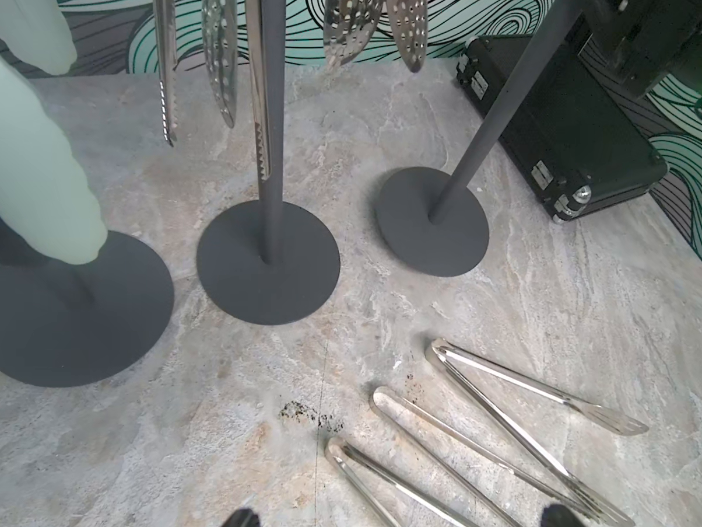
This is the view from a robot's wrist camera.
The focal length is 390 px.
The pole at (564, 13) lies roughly 0.308 m from the fingertips.
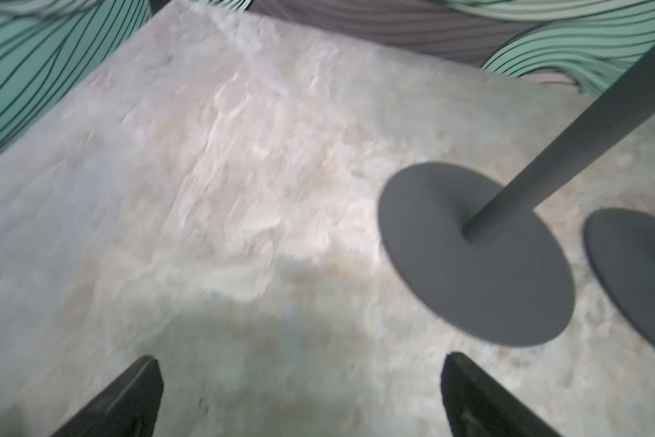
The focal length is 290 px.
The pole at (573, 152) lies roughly 0.158 m from the fingertips.
